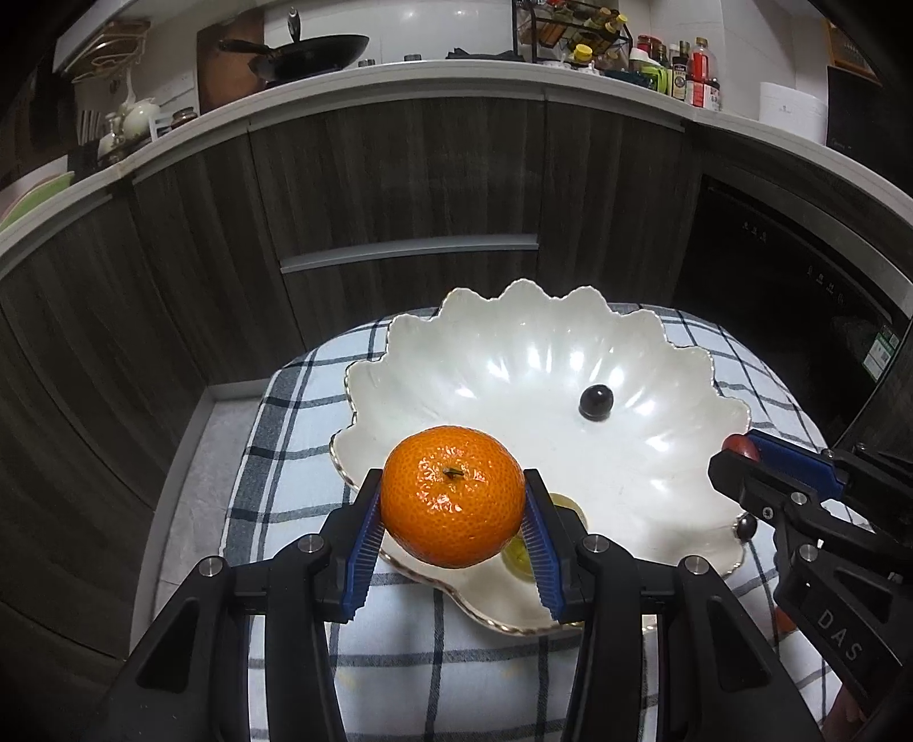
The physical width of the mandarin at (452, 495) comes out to 4 cm.
